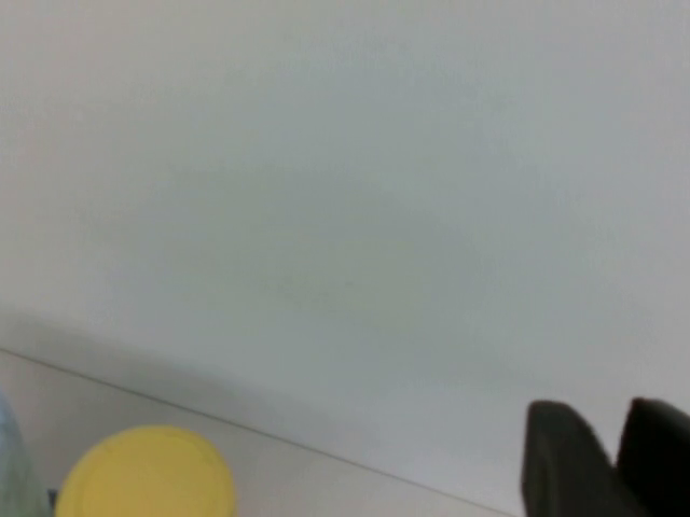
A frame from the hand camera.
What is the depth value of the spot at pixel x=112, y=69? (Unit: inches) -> Roughly 10.6 inches.
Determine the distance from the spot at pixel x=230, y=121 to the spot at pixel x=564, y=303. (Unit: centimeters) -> Roughly 17.2 centimeters.
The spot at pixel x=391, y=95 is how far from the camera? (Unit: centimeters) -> Roughly 25.1 centimeters.
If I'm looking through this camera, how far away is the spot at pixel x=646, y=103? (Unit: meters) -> Roughly 0.235 meters.
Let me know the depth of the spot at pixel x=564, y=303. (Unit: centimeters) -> Roughly 30.3 centimeters.
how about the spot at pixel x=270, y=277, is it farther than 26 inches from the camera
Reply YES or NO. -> NO.
